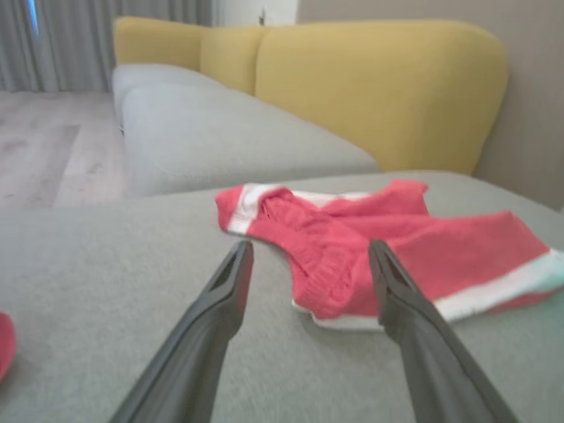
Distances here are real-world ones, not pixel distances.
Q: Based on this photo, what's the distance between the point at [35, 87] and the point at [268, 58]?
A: 256.5 cm
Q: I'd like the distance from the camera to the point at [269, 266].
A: 24.6 cm
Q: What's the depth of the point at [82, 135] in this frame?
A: 175.7 cm
